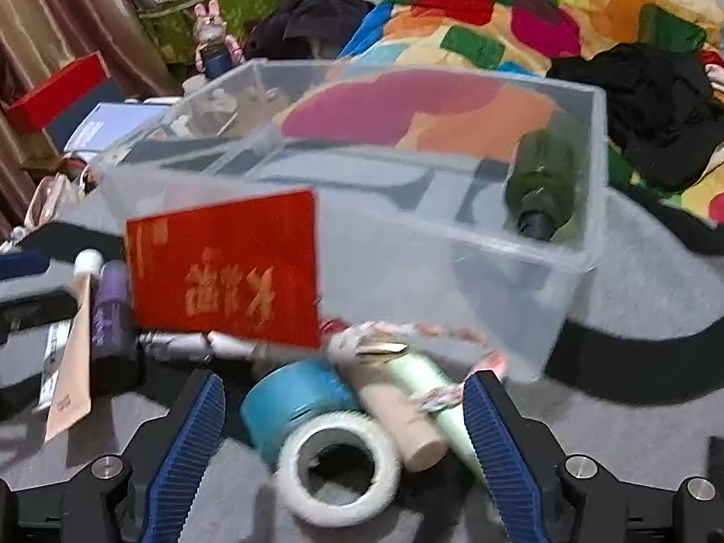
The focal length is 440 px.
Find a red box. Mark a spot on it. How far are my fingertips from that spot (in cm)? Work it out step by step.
Where the fingertips would meet: pixel (342, 391), depth ≈ 12.9 cm
Red box: pixel (226, 268), depth ≈ 17.1 cm
Forward = object depth − fingertip depth = 17.1 − 12.9 = 4.2 cm
Right of the fingertips ≈ -4.5 cm
Down from the fingertips ≈ -3.7 cm
Straight-line distance = √(forward² + right² + down²) = √(4.2² + (-4.5)² + (-3.7)²) = 7.2 cm
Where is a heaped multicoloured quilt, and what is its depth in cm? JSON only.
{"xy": [564, 8], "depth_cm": 63.7}
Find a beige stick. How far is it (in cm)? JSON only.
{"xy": [398, 415], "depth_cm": 14.1}
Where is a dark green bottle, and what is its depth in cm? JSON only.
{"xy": [546, 180], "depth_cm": 21.2}
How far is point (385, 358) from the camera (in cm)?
16.3
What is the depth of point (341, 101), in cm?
30.6
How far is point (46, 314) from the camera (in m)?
0.19
